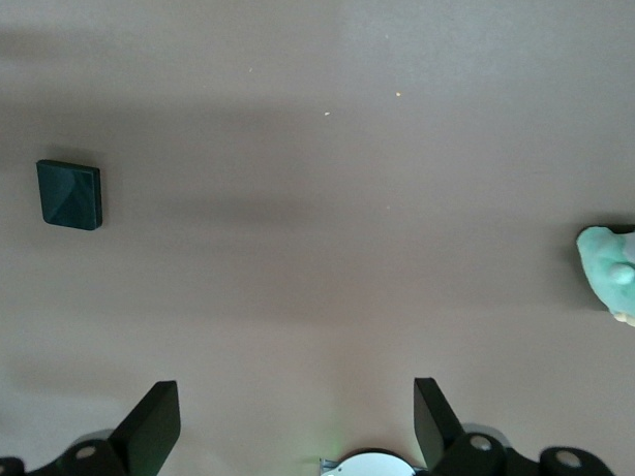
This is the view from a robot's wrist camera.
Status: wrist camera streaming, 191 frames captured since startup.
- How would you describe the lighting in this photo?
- Soft and dim, with diffuse shadows
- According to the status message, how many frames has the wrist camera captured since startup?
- The wrist camera has captured 191 frames since startup.
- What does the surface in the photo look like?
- Plain, smooth and greyish-beige
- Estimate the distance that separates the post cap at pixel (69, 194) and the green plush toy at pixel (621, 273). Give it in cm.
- 65.1 centimeters.
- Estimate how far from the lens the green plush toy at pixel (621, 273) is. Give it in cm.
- 41.7 centimeters.
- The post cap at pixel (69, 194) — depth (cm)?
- 51.0 centimeters.
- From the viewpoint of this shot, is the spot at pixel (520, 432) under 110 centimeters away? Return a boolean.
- True
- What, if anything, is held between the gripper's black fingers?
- Nothing appears to be held between the gripper's fingers.
